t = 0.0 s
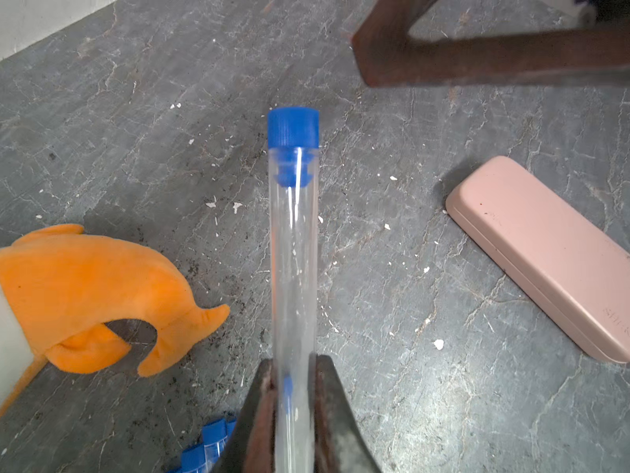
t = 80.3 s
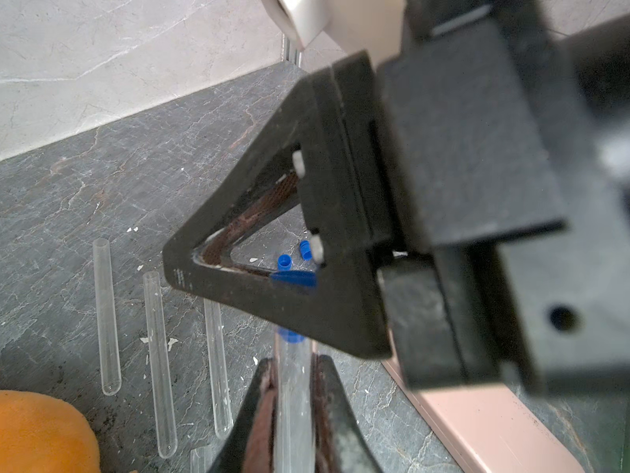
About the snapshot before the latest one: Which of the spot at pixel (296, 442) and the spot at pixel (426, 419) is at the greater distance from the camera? the spot at pixel (426, 419)
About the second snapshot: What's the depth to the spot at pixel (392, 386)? 260 millimetres
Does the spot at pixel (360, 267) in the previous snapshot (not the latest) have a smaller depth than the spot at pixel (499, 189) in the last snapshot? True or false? false
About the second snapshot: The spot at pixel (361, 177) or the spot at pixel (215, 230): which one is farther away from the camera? the spot at pixel (215, 230)
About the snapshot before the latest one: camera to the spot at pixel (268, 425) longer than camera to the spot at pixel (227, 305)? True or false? false
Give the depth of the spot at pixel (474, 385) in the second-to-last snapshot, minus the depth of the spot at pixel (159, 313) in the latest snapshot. -43 millimetres
